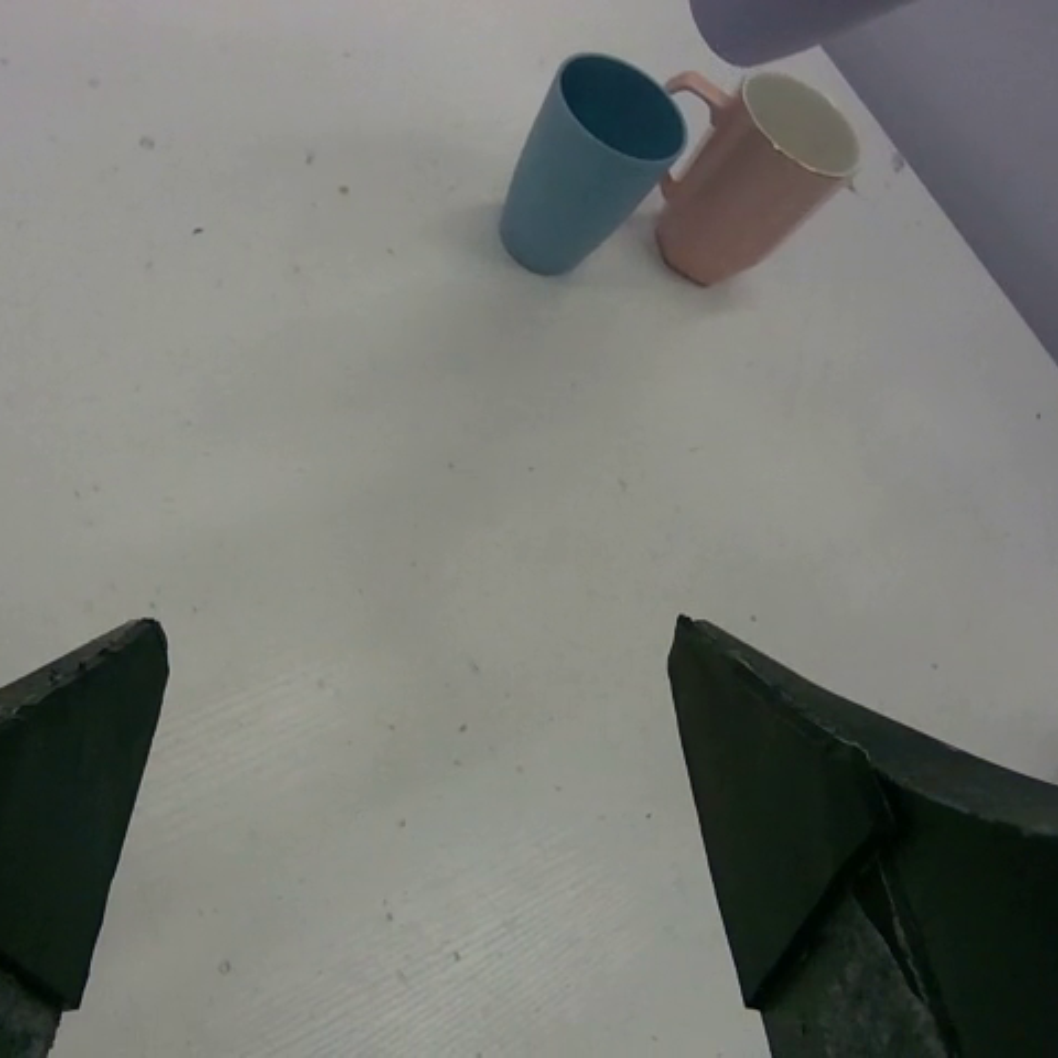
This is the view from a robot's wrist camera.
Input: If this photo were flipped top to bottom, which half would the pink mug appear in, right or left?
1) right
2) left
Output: 1
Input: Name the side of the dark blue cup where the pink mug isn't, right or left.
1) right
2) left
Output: 2
